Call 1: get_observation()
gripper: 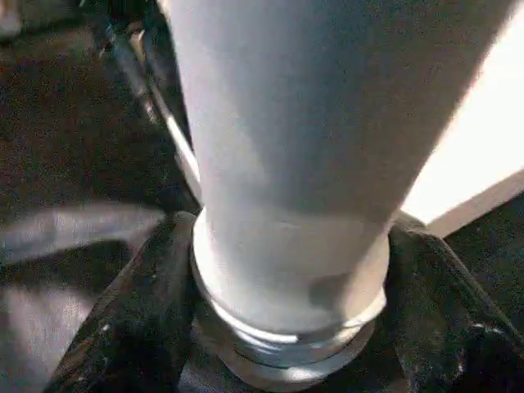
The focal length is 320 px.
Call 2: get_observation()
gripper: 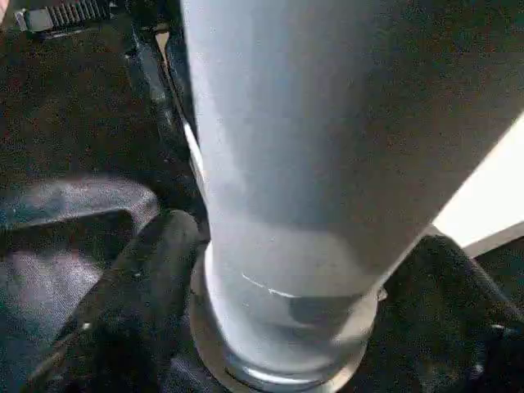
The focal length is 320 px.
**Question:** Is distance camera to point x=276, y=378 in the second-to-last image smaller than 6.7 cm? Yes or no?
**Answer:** no

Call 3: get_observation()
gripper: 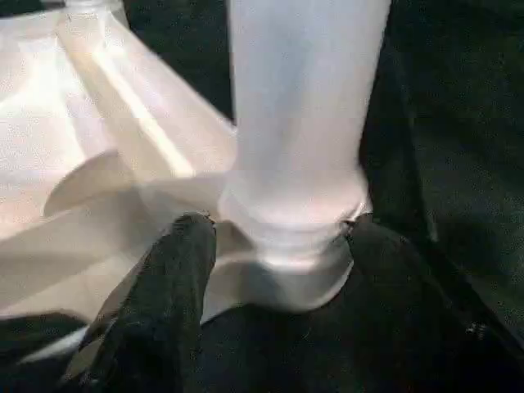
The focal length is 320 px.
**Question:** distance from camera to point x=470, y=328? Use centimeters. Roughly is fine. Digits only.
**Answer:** 6

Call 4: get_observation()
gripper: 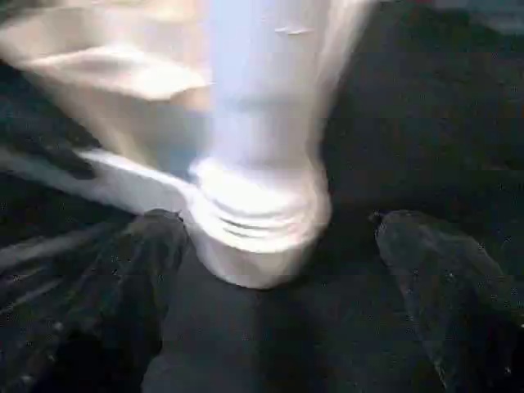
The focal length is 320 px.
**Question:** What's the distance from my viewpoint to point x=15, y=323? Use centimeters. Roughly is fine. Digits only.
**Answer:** 16

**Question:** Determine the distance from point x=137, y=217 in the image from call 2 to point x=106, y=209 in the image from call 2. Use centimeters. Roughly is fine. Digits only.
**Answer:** 2

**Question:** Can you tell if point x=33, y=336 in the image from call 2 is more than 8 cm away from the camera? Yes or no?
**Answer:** yes

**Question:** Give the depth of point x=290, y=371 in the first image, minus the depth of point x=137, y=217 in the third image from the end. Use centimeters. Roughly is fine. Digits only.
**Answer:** -11

